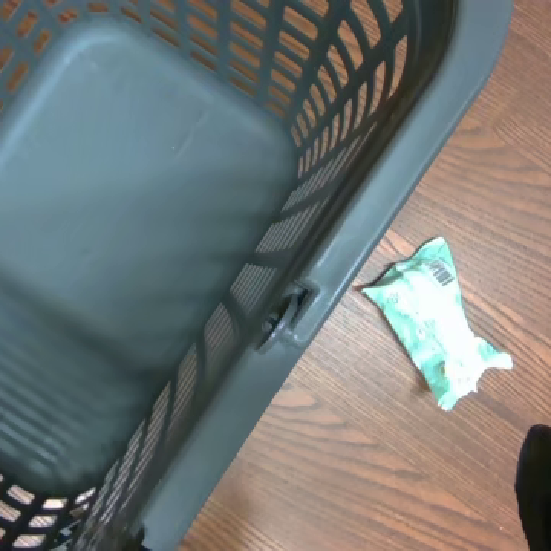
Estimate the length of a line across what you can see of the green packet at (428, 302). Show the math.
Physical size ≈ 12.3 cm
Edges: (401, 262), (479, 377)
Apparent size = √((479 - 401)² + (377 - 262)²) = 139 px
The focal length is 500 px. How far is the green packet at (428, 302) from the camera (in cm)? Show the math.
Distance from the camera = focal length · physical size / apparent size = 500 · 12.3 / 139 = 44.2 cm
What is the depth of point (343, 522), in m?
0.435
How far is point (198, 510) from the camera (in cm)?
16.5
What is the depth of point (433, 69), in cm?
16.0
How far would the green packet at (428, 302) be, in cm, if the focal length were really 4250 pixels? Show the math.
Distance from the camera = focal length · physical size / apparent size = 4250 · 12.3 / 139 = 376.1 cm
